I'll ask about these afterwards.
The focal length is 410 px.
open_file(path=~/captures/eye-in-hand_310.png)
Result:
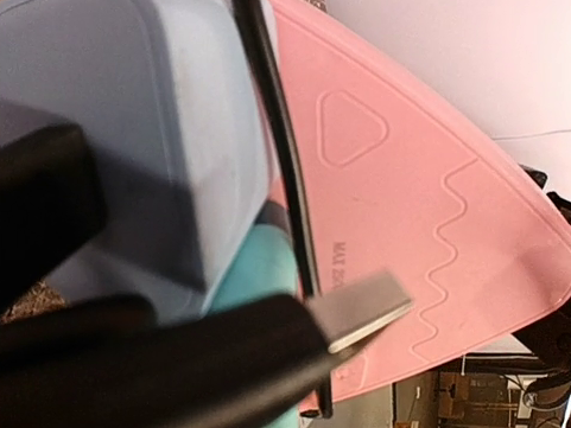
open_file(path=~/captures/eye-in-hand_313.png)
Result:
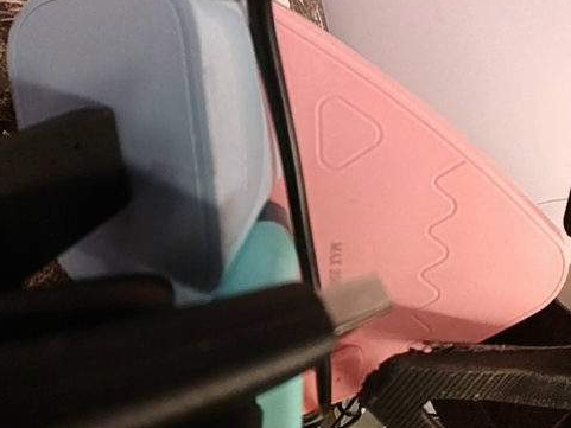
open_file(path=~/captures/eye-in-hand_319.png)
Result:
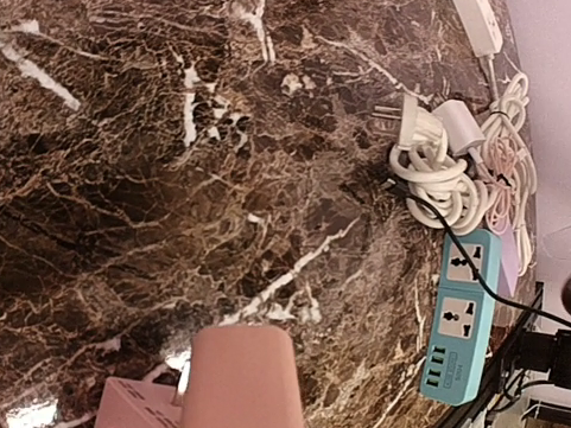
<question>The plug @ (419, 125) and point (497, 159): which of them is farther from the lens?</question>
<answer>point (497, 159)</answer>
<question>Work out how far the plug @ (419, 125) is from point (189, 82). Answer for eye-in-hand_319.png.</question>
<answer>12.6 centimetres</answer>
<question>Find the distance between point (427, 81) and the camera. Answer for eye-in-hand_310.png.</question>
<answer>62.8 centimetres</answer>
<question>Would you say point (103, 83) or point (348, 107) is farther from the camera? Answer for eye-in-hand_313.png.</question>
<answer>point (348, 107)</answer>
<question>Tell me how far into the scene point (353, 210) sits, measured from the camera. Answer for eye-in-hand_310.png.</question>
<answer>10.7 centimetres</answer>
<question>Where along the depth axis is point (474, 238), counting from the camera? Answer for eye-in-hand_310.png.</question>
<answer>10.5 centimetres</answer>
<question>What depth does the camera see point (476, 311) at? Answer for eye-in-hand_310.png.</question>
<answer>11.6 centimetres</answer>
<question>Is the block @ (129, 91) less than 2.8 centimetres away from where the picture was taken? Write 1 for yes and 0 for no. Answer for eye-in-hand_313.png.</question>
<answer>0</answer>
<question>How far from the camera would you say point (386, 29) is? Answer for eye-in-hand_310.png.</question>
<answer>63.0 centimetres</answer>
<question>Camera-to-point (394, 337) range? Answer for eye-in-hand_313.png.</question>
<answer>10.8 centimetres</answer>
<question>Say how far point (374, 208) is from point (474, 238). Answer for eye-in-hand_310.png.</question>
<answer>3.0 centimetres</answer>
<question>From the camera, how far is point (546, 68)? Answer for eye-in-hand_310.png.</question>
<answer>53.6 centimetres</answer>
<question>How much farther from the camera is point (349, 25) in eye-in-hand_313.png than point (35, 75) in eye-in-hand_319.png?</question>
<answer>58.1 centimetres</answer>
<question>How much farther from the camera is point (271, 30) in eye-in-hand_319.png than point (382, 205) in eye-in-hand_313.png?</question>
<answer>11.6 centimetres</answer>
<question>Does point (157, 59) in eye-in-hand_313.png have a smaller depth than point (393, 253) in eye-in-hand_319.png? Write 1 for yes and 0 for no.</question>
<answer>1</answer>
